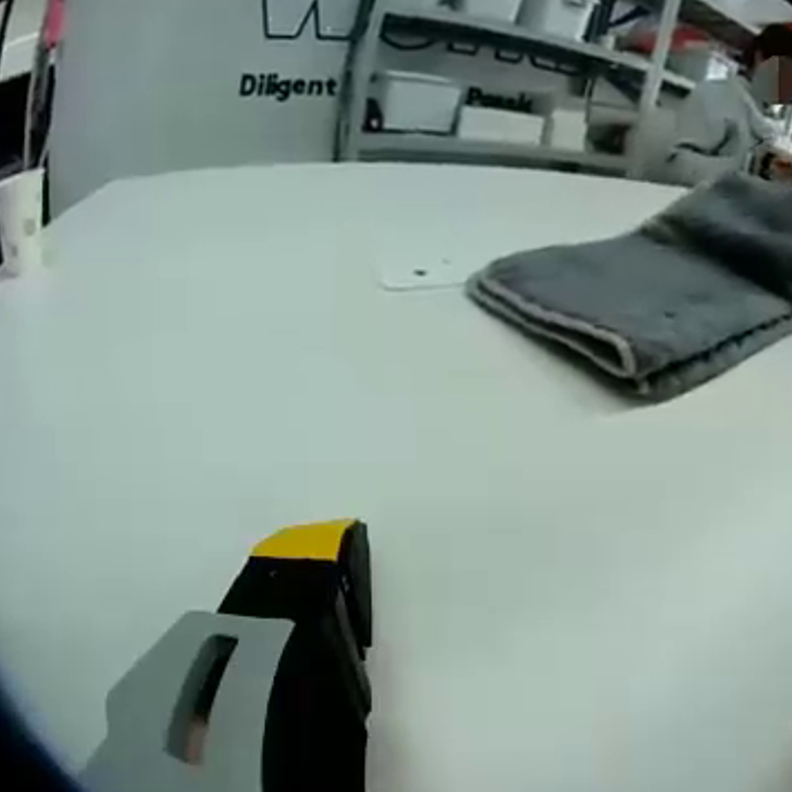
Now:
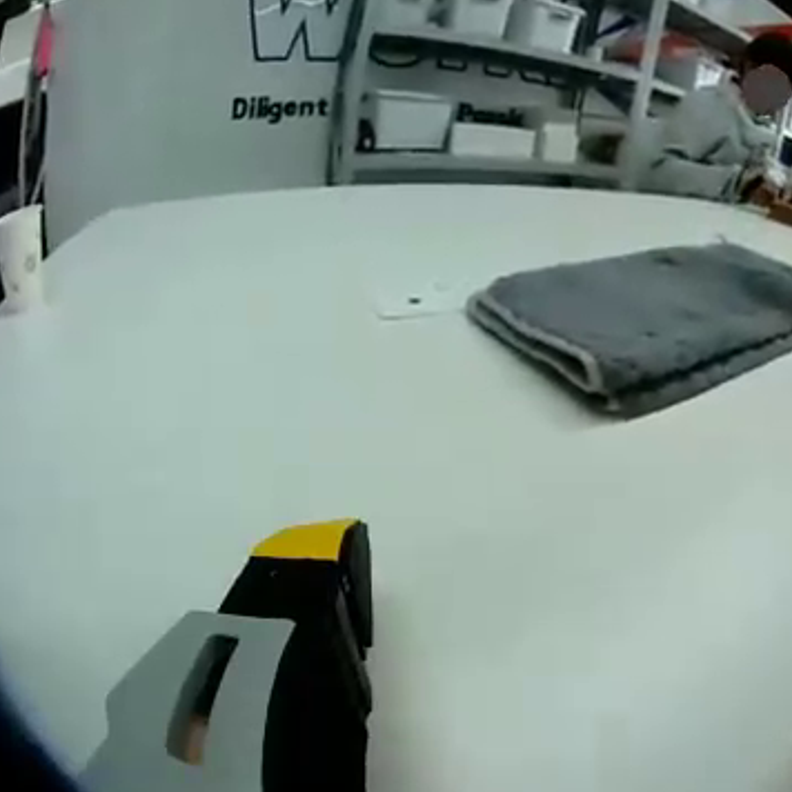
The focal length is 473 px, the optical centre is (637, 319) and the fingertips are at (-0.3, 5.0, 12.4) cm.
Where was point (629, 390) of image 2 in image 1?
[659, 374]
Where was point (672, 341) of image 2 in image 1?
[699, 324]
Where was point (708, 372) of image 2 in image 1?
[726, 353]
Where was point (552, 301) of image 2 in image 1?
[567, 282]
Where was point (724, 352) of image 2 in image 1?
[739, 333]
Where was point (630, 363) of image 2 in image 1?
[664, 347]
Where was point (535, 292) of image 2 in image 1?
[547, 272]
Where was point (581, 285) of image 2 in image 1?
[594, 264]
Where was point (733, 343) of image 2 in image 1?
[749, 325]
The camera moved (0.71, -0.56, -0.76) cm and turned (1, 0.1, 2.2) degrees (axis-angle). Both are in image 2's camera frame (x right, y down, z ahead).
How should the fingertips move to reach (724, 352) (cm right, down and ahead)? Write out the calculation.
In image 1: (739, 333)
Lens distortion: too large to triangulate
Depth: about 30.2 cm
Right of the camera = (x - centre x) * depth / focal length = (724 - 637) * 30.2 / 473 = 5.6 cm
Down from the camera = (y - centre y) * depth / focal length = (352 - 319) * 30.2 / 473 = 2.1 cm
From the fingertips = (right, down, depth) - fingertips = (5.6, 2.1, 30.2) - (-0.3, 5.0, 12.4) = (5.9, -2.9, 17.8) cm
Would closing now pinch that exact spot? no
